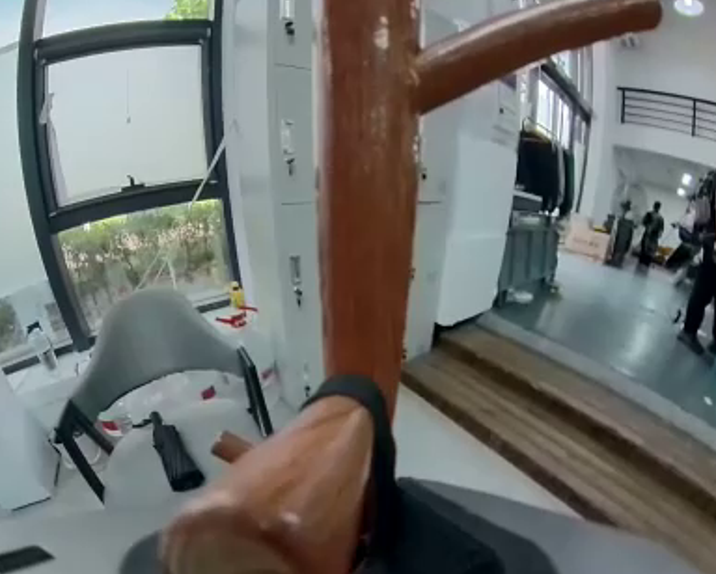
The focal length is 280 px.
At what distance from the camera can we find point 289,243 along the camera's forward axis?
961mm

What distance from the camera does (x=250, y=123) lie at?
3.032 ft

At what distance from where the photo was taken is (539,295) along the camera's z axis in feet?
7.12

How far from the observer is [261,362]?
3.922ft

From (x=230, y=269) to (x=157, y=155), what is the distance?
2.328 ft

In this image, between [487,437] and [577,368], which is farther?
[577,368]

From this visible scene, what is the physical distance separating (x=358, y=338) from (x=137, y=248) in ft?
5.33

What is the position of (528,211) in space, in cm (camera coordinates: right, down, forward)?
(118.5, -56.0, 183.3)

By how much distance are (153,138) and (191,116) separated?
0.21m

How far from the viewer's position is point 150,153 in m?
1.14

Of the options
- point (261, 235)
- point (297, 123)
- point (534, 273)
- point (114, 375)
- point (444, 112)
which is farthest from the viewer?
point (534, 273)

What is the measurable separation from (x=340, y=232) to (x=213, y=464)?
27.61 inches

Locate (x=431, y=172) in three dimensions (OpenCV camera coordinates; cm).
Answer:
(32.5, -51.5, 122.9)

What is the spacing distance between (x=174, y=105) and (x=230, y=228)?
68.7 cm

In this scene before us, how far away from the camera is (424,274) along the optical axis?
1407 mm

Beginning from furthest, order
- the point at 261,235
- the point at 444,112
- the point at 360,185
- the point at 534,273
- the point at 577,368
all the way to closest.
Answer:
1. the point at 534,273
2. the point at 577,368
3. the point at 444,112
4. the point at 261,235
5. the point at 360,185

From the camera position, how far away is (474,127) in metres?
1.34

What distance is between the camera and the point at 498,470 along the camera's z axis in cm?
100.4

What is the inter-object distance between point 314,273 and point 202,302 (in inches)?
33.55

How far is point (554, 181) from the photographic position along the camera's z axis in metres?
2.37

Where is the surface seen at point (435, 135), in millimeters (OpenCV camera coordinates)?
(336, -671, 1180)

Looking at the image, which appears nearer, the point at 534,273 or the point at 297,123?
the point at 297,123
